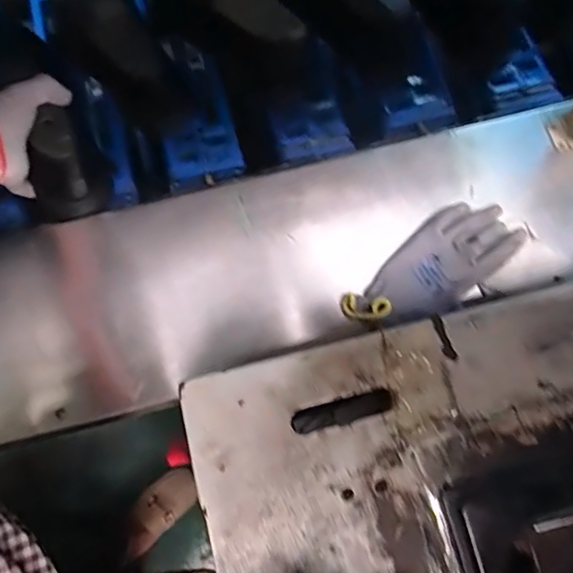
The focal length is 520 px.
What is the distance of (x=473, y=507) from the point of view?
1.208 feet

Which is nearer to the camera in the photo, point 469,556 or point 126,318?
point 469,556

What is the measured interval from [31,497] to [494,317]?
1.146 meters

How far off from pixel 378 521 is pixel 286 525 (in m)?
0.065

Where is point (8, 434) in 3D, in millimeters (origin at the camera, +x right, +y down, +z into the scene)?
(-289, 154, 538)

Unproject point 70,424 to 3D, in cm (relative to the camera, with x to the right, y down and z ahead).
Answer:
(-22.7, 14.5, 54.3)

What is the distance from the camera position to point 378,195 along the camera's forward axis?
59.9cm

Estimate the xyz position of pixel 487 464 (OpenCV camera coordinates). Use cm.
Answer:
(14.7, 13.0, 37.8)

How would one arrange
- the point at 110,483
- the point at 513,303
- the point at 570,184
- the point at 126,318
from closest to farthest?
the point at 513,303
the point at 126,318
the point at 570,184
the point at 110,483

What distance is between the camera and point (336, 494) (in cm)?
37.5

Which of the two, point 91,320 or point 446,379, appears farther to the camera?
point 91,320

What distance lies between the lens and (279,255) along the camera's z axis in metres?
0.578

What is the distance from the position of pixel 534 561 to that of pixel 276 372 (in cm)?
23.6

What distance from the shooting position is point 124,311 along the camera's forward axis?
57.1 centimetres

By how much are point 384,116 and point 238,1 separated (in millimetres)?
223

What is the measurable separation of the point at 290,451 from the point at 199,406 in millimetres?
76

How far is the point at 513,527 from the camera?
364 millimetres

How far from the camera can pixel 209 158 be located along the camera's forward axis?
641mm

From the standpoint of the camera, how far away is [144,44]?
605 mm

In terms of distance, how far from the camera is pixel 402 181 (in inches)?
23.79

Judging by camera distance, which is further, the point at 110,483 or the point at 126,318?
the point at 110,483

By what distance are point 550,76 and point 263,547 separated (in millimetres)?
657

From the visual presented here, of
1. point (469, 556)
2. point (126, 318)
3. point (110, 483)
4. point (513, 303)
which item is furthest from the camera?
point (110, 483)
